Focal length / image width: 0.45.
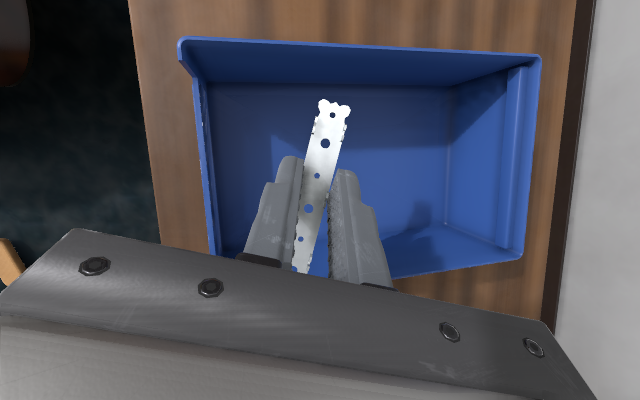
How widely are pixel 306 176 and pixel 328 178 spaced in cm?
1.1

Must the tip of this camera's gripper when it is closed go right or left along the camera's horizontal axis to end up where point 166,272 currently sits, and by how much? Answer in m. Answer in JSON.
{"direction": "left", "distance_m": 0.027}

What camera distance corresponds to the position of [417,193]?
29.9 centimetres

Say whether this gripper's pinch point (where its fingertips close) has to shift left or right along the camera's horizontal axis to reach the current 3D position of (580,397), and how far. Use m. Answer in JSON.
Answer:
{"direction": "right", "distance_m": 0.054}

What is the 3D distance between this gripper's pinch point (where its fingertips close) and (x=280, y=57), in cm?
8.5

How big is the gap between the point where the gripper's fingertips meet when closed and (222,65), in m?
0.106

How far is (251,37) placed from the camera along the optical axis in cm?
24.0

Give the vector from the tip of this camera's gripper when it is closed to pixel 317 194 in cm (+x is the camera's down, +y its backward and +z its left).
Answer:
(0.7, -0.5, -0.1)

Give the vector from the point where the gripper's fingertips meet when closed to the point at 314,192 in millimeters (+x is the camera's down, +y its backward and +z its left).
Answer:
(6, -5, 1)

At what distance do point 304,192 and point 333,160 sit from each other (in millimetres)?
22

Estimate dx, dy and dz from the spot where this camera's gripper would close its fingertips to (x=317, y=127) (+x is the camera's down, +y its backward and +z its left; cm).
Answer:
(-2.7, 0.0, -0.1)

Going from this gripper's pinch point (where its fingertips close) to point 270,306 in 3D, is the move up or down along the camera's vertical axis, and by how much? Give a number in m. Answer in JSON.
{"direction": "down", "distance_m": 0.030}

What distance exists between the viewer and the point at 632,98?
0.721 m

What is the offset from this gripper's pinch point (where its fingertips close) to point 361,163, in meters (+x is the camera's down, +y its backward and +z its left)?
(-0.024, -0.126, -0.040)

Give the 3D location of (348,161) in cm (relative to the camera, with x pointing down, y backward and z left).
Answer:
(-3.5, -27.5, -2.6)

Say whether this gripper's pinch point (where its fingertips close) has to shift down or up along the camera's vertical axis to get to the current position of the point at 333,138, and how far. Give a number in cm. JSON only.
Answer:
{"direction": "up", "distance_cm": 2.1}

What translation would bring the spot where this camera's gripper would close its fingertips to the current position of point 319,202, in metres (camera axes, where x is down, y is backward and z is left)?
(0.011, -0.006, -0.002)

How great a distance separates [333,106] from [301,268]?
87 millimetres

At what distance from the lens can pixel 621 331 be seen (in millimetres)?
781

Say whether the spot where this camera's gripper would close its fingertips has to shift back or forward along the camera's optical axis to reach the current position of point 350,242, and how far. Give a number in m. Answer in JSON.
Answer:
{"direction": "back", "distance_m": 0.050}
